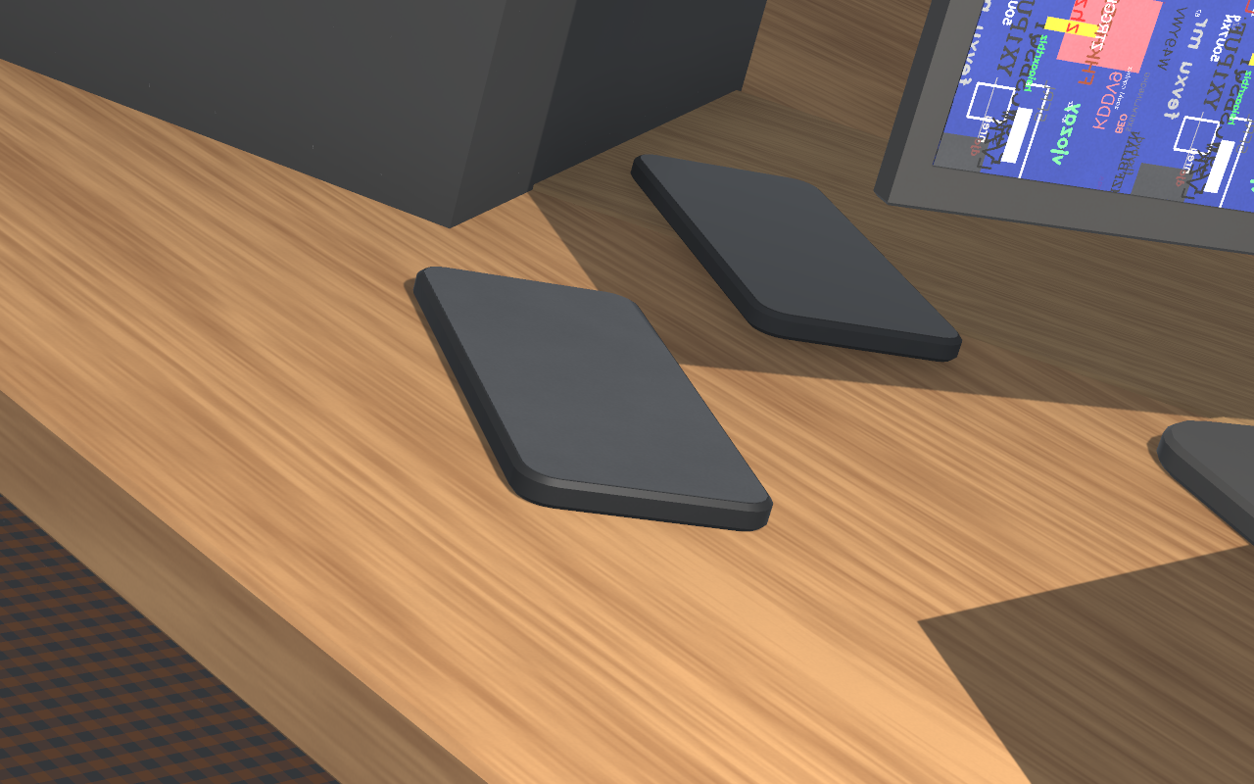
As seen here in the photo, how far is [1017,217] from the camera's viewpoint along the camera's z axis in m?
0.648

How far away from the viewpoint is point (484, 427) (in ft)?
2.218

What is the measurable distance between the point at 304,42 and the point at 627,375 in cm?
18.3

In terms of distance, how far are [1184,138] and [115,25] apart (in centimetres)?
37.1

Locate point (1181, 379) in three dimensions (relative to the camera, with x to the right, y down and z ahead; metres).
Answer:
(0.187, -0.004, 0.877)

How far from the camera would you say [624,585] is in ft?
2.022

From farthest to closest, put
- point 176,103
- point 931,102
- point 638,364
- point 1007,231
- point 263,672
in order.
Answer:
point 1007,231 → point 176,103 → point 638,364 → point 931,102 → point 263,672

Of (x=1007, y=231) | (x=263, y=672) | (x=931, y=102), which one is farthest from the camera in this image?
(x=1007, y=231)

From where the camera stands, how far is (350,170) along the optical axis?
837mm

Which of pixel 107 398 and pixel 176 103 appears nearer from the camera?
pixel 107 398

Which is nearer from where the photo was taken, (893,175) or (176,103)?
(893,175)

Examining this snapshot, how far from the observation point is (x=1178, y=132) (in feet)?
2.147

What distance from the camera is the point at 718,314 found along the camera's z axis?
2.692 feet

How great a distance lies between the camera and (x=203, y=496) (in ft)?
1.974

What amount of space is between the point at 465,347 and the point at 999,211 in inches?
6.11

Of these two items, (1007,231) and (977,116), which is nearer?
(977,116)

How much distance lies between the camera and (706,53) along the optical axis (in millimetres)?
1031

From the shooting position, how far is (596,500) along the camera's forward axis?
64.8 centimetres

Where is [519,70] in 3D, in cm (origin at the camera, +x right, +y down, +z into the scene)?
(-3.5, -10.4, 83.7)

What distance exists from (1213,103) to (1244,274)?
38.7 centimetres

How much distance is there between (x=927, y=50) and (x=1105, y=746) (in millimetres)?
170

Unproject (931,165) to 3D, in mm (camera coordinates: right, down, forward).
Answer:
(74, -55, 632)

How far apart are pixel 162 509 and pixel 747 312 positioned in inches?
10.55
